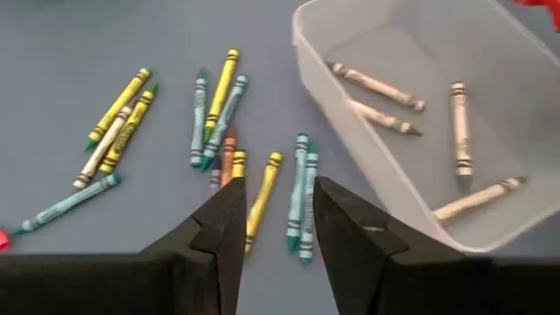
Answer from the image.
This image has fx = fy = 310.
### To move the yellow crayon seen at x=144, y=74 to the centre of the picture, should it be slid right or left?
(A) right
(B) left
(A) right

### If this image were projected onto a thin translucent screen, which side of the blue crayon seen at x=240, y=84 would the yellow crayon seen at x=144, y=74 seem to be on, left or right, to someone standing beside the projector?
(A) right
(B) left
(B) left

